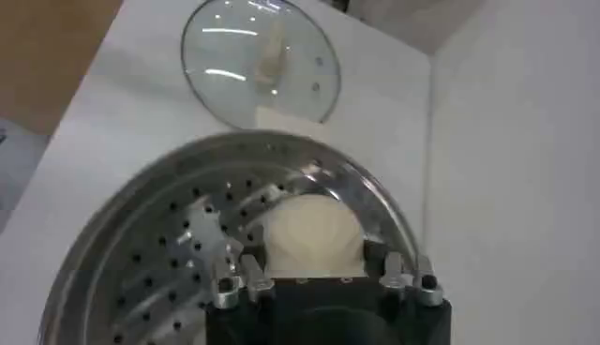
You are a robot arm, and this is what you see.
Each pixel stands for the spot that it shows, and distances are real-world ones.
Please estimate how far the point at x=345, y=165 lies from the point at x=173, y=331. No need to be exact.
8 inches

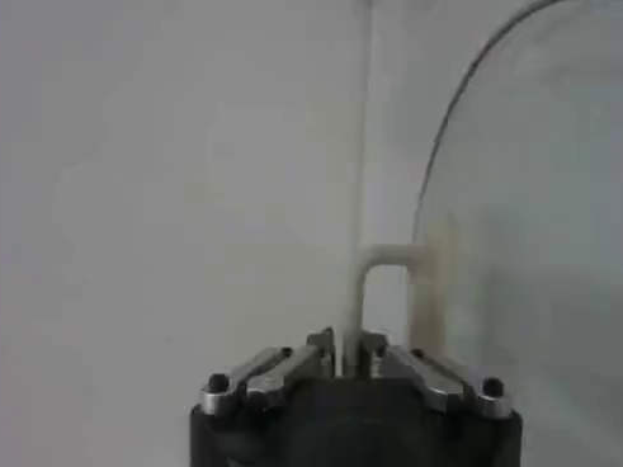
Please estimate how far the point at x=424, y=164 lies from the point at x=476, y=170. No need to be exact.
3 inches

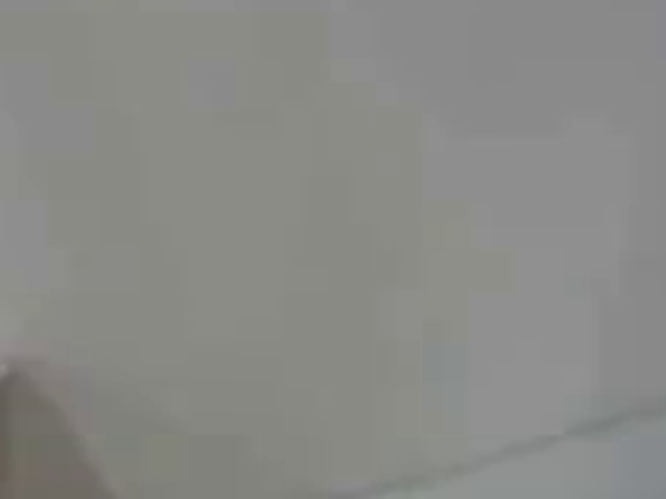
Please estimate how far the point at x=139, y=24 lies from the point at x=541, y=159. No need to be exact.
12 inches

